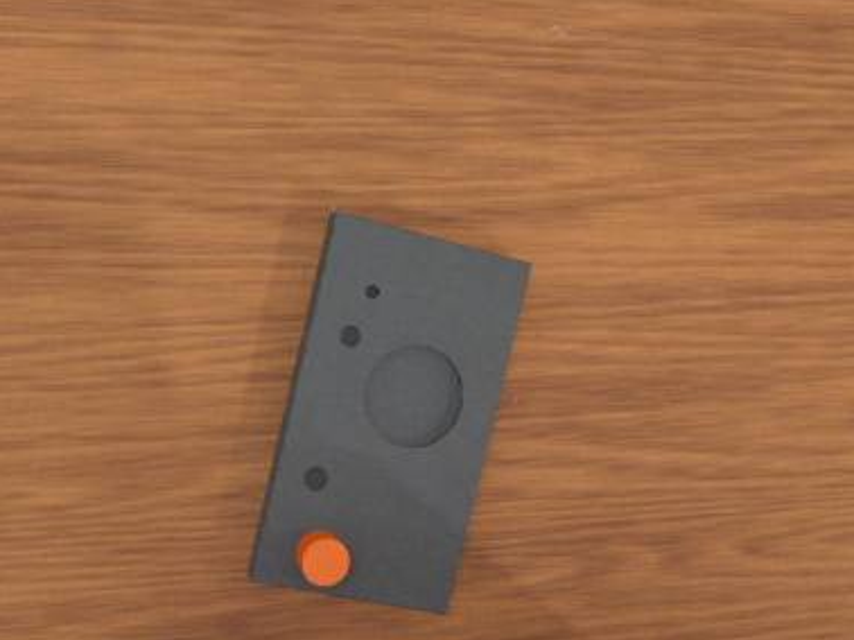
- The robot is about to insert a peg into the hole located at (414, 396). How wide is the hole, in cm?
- About 3 centimeters
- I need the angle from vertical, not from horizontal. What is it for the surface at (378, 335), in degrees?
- About 90°
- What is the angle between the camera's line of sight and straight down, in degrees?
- About 17°
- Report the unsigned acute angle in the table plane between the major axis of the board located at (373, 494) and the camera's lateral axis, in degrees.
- About 76°
